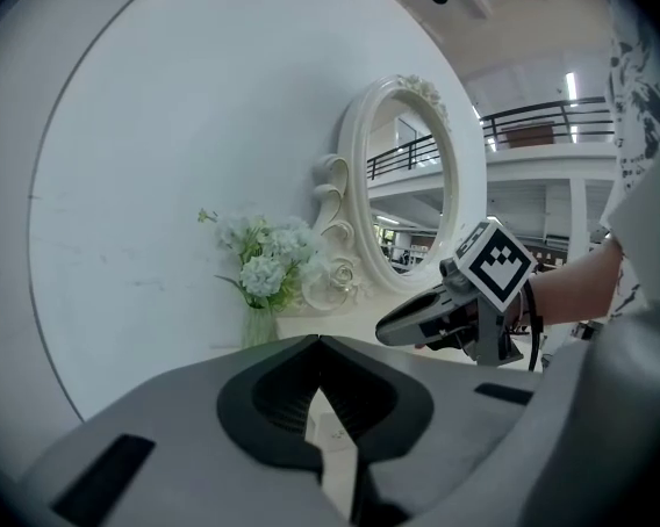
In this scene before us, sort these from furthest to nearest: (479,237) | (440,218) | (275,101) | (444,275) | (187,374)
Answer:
1. (440,218)
2. (275,101)
3. (444,275)
4. (479,237)
5. (187,374)

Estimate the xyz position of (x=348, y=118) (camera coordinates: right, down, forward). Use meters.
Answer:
(0.045, -0.323, 0.322)

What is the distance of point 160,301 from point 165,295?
1.7 cm

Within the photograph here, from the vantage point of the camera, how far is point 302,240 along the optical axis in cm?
21.3

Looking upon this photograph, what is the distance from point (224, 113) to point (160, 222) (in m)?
0.238

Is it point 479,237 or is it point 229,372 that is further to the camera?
point 479,237

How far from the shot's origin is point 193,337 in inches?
11.29

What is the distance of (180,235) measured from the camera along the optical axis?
0.250 metres

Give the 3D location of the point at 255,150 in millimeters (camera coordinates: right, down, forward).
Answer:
(-142, -217, 280)

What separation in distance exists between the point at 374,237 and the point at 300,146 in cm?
25.2

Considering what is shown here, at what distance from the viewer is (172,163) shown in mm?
213

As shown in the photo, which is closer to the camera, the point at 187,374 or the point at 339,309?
the point at 187,374

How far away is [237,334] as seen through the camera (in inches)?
12.87

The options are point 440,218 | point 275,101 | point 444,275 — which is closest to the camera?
point 444,275

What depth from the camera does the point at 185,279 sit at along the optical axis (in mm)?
267

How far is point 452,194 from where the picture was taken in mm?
570

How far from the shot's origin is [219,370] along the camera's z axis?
0.063 metres

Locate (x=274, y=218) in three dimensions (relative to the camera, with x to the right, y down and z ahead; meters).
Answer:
(-0.108, -0.088, 0.328)

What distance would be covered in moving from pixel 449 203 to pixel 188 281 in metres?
0.829

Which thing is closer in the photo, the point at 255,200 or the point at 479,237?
the point at 479,237

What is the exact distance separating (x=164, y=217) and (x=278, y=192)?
0.219m

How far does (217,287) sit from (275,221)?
17.2 centimetres

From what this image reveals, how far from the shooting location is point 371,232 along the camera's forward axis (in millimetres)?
371
